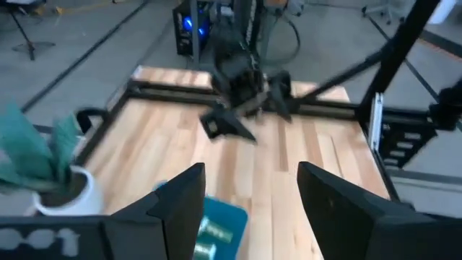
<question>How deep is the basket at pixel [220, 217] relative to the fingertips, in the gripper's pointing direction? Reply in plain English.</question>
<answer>Approx. 272 mm.</answer>
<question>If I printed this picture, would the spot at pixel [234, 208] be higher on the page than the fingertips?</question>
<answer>No.</answer>
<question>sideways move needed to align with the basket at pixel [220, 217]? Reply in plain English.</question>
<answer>That's 35 mm to the left.</answer>
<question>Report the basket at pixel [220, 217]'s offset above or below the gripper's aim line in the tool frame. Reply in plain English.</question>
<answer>Target offset 254 mm down.</answer>
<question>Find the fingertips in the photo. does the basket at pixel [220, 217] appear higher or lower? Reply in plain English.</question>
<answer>The basket at pixel [220, 217] is lower in the photo.</answer>
